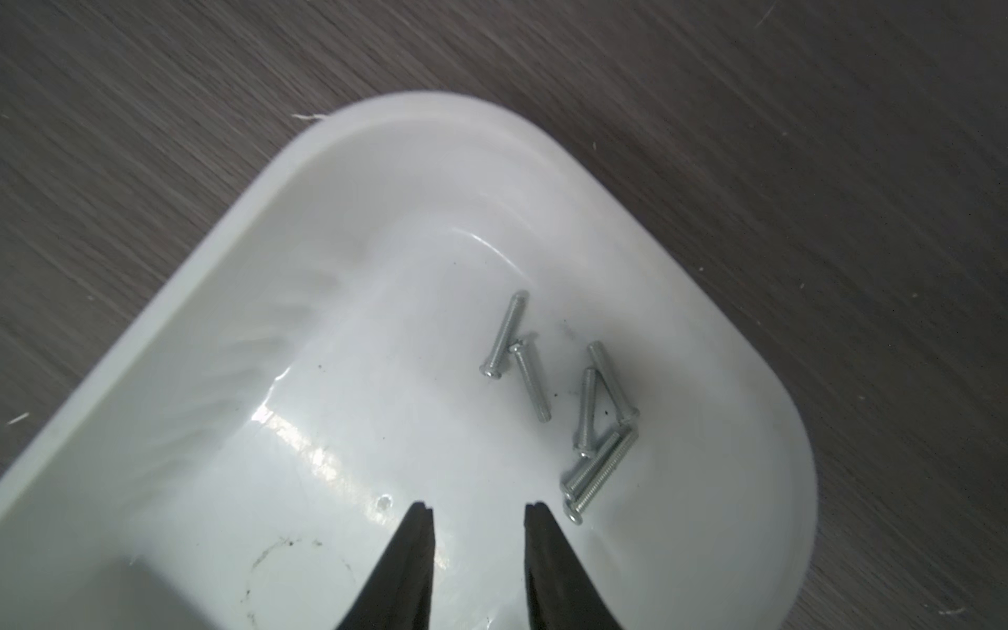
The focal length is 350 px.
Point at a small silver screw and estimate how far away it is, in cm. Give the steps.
Position in the image: (491, 366)
Edges: (488, 376), (518, 291)
Size in pixels = √((518 − 488)² + (376 − 291)²) = 90 px
Real size ≈ 3.5 cm
Distance = focal length × real size / size in pixels = 350 × 3.5 / 90 = 13.6 cm
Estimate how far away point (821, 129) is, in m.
0.148
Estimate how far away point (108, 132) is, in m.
0.137
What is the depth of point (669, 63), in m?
0.144
